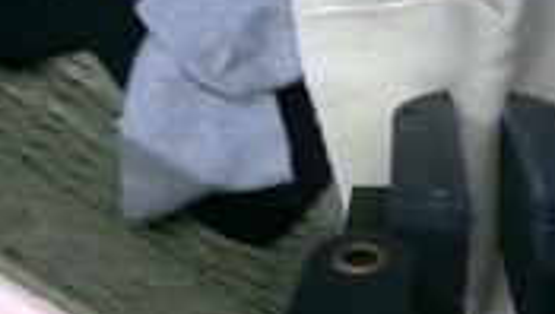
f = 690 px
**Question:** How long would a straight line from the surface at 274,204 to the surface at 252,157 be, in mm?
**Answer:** Roughly 25 millimeters in a straight line.

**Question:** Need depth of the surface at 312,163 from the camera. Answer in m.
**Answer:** 0.326 meters.

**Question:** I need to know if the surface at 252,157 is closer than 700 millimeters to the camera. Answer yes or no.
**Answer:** Yes

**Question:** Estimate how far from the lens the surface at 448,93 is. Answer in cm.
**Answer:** Roughly 11.6 centimeters from the viewpoint.

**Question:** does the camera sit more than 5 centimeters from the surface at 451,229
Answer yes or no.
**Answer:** Yes

